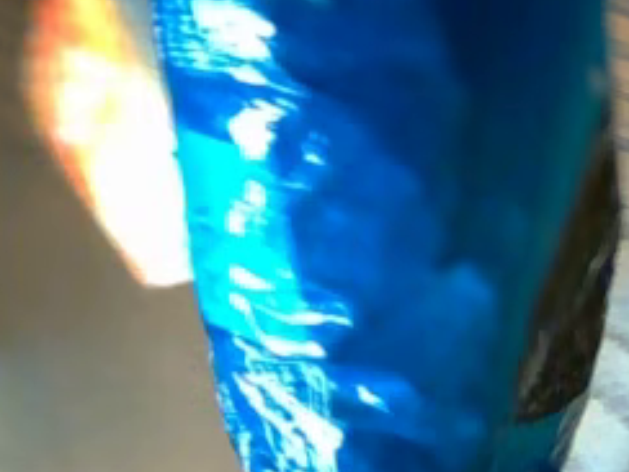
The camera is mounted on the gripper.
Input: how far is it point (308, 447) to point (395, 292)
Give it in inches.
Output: 0.6in
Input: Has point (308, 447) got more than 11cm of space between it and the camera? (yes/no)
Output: no
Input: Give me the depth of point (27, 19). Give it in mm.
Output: Depth: 295mm.
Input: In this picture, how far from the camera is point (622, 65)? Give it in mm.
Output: Approximately 133mm.
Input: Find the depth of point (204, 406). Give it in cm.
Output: 26.3cm or so.
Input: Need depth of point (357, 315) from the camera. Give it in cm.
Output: Roughly 6.0cm.
